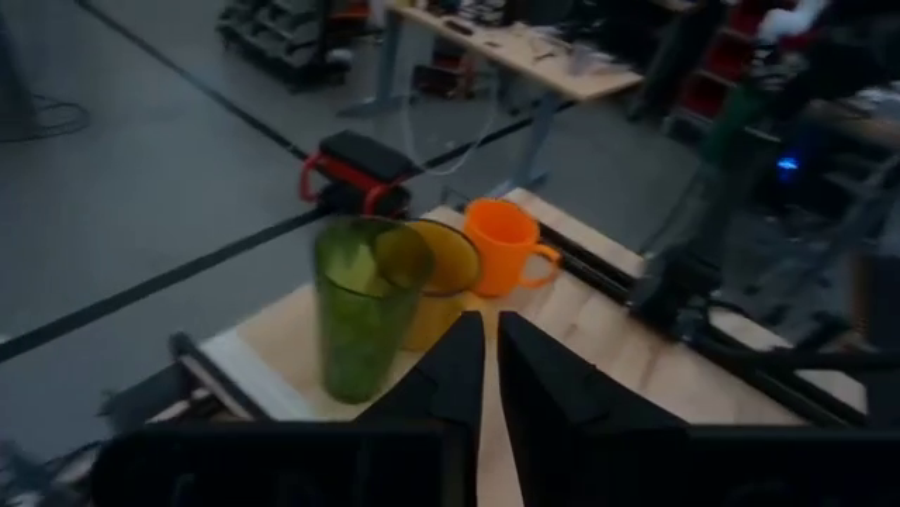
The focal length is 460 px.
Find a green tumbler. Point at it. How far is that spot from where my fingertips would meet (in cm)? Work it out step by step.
Where the fingertips would meet: at (495, 338), depth ≈ 11.0 cm
Green tumbler: at (373, 254), depth ≈ 37.5 cm
Ahead = object depth - fingertip depth = 37.5 - 11.0 = 26.5 cm
Right of the fingertips ≈ -7.5 cm
Down from the fingertips ≈ -2.3 cm
Straight-line distance = √(ahead² + right² + down²) = √(26.5² + (-7.5)² + (-2.3)²) = 27.6 cm
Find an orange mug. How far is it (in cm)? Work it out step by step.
Pixel: (501, 220)
Edges: (505, 202), (518, 285)
Size in pixels = √((518 - 505)² + (285 - 202)²) = 84 px
Physical size ≈ 10.2 cm
Depth = focal length · physical size / size in pixels = 460 · 10.2 / 84 = 55.9 cm
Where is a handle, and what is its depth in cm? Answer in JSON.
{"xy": [529, 282], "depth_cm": 55.6}
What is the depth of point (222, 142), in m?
2.356
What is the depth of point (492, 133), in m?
3.379
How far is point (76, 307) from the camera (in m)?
1.424
